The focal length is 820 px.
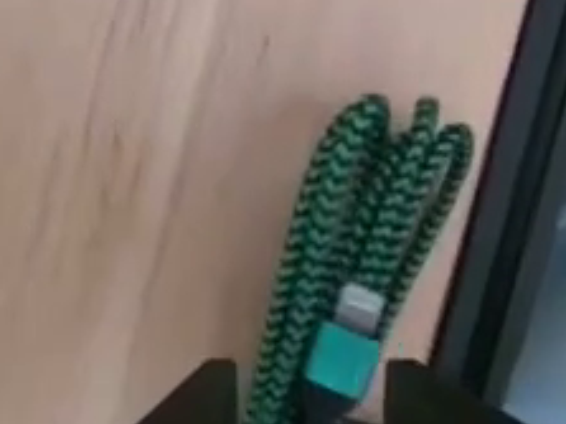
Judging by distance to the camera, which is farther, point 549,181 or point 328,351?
point 549,181

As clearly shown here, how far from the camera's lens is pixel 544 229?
16.7cm

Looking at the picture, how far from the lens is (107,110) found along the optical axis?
131mm

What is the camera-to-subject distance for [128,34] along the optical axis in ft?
0.430

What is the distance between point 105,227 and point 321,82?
4.5 cm

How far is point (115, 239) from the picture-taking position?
0.135 metres

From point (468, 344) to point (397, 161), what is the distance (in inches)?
1.78

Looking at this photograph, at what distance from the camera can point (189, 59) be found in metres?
0.135

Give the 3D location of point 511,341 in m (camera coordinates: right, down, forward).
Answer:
(0.046, 0.027, 0.169)

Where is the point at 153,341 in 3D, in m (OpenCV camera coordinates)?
(-0.022, 0.022, 0.140)

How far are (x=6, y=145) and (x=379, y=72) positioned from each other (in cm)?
6.6

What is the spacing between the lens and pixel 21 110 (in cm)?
12.6

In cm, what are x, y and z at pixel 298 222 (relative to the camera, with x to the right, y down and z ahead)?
(0.2, 0.2, 13.9)

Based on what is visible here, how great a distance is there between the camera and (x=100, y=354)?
0.137 m

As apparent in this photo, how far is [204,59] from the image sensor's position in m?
0.136

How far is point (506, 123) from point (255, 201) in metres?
0.053

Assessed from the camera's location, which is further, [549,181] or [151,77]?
[549,181]

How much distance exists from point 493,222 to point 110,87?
0.078 meters

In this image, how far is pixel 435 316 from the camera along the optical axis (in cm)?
16.1

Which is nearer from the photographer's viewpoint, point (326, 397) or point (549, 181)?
point (326, 397)

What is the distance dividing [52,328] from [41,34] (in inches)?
1.85
